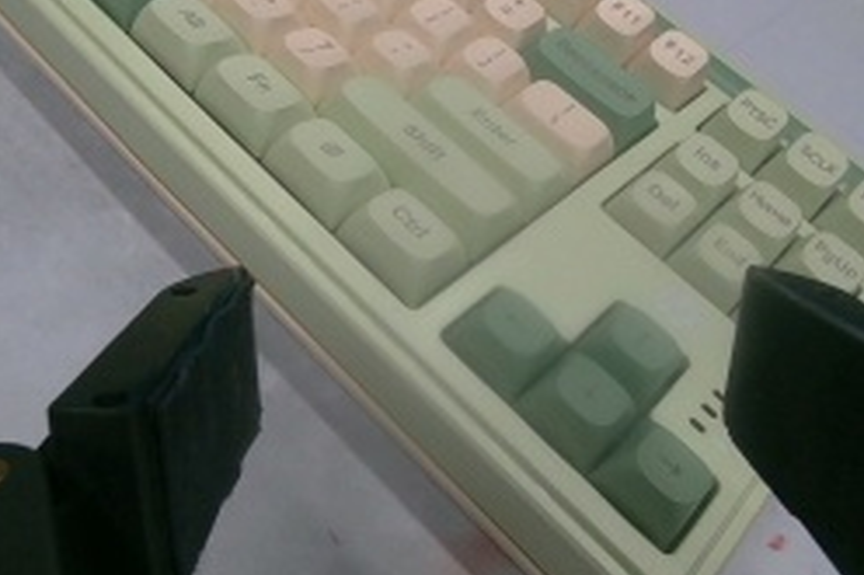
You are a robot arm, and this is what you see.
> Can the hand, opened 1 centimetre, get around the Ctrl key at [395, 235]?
No.
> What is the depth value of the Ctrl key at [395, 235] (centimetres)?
15.0 centimetres.
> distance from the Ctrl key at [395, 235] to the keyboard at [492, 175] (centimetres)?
3.3 centimetres.
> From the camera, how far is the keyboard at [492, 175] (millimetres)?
170 millimetres.
